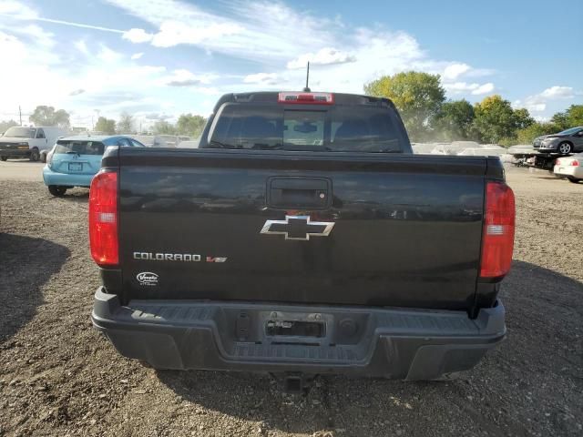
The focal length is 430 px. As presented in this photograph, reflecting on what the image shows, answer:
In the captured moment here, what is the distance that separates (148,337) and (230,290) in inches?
19.4

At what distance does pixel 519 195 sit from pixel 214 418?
533 inches

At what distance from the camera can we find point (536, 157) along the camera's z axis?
20.2 m

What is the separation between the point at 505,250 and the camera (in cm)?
227

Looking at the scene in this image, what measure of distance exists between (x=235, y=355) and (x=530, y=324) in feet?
10.6

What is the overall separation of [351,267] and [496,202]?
82 cm

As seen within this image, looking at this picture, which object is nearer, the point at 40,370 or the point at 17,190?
the point at 40,370

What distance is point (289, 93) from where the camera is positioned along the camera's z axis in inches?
152

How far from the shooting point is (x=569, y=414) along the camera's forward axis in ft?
9.14

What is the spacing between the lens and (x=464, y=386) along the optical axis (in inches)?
120

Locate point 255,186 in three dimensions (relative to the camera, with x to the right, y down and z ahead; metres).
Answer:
(-0.19, -0.17, 2.25)

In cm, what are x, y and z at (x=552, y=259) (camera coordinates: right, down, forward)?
(400, 62, 659)

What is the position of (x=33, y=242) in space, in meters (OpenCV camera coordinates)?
(-3.96, 0.37, 6.60)

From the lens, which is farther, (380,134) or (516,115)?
(516,115)

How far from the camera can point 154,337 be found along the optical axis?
2.28 meters

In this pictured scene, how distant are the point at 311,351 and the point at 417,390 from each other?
3.72 ft

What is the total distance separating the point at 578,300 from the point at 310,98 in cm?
384

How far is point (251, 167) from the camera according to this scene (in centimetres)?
225

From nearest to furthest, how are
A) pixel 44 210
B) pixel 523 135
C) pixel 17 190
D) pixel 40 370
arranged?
pixel 40 370
pixel 44 210
pixel 17 190
pixel 523 135

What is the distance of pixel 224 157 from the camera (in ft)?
7.34

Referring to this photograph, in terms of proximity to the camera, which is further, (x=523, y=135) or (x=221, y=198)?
(x=523, y=135)

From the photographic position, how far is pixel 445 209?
2229mm

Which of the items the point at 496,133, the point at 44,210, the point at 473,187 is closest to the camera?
the point at 473,187
